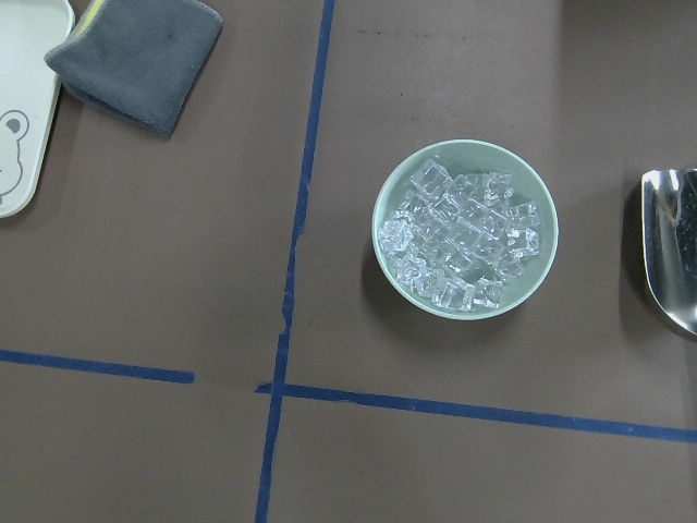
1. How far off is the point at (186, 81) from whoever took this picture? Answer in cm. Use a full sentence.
The range from the camera to the point at (186, 81) is 44.9cm.
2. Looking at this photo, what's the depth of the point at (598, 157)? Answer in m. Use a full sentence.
The point at (598, 157) lies at roughly 0.428m from the camera.
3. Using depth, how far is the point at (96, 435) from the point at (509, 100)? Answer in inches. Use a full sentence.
Between the point at (96, 435) and the point at (509, 100), the distance is 17.9in.
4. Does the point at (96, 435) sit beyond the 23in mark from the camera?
No
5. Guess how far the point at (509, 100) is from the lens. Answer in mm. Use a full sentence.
The camera sees the point at (509, 100) at a depth of 440mm.
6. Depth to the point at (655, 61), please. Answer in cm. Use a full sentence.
The camera sees the point at (655, 61) at a depth of 43.6cm.
